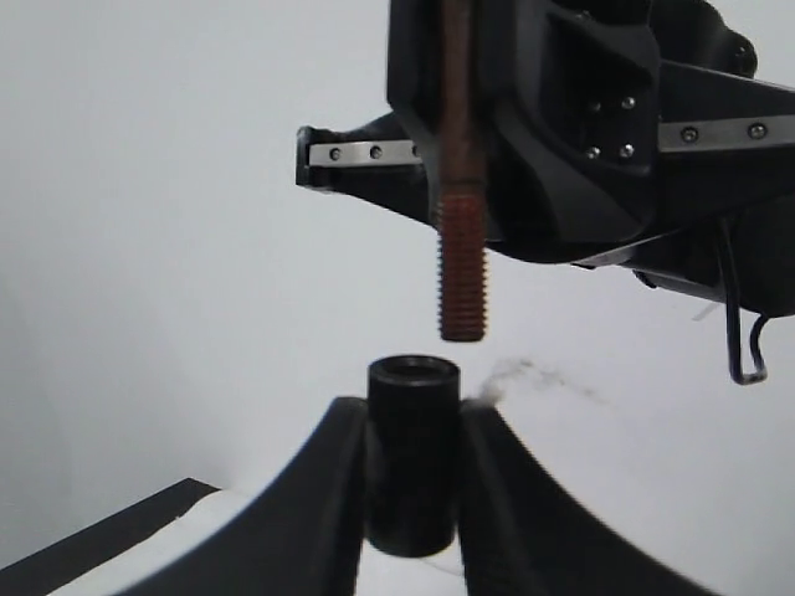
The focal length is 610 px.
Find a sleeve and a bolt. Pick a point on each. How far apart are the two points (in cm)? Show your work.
Sleeve: at (413, 477), depth ≈ 10.8 cm
Bolt: at (460, 275), depth ≈ 12.8 cm
Difference across the image ≈ 3.7 cm
Depth difference = 12.8 - 10.8 = 2.0 cm
Distance = √(difference across the image² + depth difference²) = √(3.7² + 2.0²) = 4.2 cm
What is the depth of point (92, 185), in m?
0.826
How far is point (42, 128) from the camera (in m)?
0.843
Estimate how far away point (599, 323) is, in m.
0.603
